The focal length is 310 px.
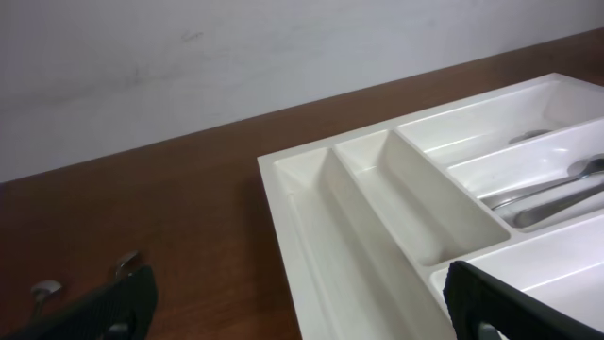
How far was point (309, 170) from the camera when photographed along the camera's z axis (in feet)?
1.26

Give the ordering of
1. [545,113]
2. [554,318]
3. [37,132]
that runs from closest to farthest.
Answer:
[554,318] < [545,113] < [37,132]

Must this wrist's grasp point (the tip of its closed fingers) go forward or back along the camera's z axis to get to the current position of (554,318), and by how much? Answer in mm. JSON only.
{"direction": "back", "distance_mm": 35}

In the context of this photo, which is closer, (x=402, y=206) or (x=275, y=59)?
(x=402, y=206)

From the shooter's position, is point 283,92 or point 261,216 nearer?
point 261,216

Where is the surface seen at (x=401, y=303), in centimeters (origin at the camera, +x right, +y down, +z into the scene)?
(7.9, 10.6, 24.4)

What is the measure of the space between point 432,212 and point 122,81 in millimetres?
532

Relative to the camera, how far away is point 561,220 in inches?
11.13

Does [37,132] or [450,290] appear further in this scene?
[37,132]

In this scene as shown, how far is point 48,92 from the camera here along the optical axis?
50.7 centimetres

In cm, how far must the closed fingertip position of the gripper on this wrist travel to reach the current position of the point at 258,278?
21.5

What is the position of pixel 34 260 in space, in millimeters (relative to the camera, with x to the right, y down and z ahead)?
(-331, 110, 373)

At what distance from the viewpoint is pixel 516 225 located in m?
0.29

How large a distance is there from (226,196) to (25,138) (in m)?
0.41

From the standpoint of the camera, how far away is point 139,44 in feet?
1.66

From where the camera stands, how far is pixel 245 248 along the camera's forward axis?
328mm

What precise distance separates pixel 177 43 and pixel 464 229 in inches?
20.15

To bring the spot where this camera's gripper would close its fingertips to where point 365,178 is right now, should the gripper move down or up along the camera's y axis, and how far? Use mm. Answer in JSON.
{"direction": "up", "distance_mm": 23}

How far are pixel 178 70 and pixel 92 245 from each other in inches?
12.50

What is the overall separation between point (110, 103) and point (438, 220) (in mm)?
556

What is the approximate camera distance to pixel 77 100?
0.52 meters

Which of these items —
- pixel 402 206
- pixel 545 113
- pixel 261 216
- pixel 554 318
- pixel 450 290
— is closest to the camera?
pixel 554 318

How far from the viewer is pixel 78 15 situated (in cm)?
46.9

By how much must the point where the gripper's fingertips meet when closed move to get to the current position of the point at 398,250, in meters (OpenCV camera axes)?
(0.076, 0.029, 0.145)

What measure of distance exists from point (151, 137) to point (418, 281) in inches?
21.41

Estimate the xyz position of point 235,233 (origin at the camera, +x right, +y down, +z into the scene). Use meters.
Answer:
(-0.077, 0.072, 0.350)

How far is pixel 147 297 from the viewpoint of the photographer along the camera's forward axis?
91 millimetres
